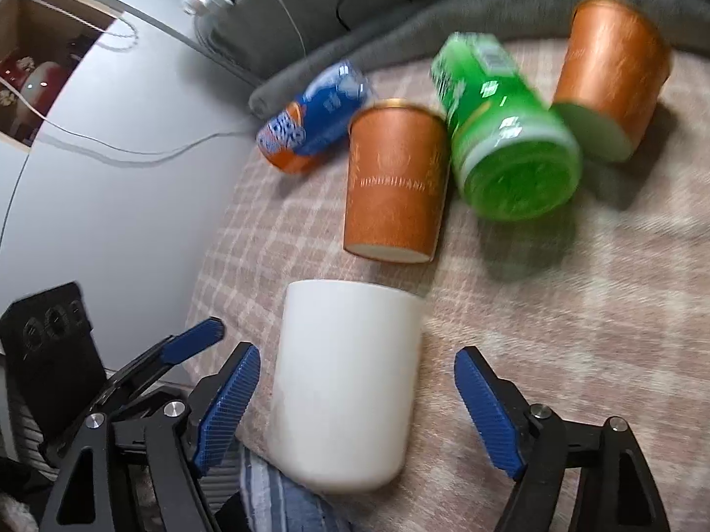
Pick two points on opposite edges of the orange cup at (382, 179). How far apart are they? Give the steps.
True size ≈ 5.6 cm
Edges: (347, 178), (447, 183)
Size in the image = sqrt((447 - 347)^2 + (183 - 178)^2) = 100 px
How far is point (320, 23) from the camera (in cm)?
29.7
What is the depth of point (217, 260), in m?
0.397
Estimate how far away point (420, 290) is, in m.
0.177
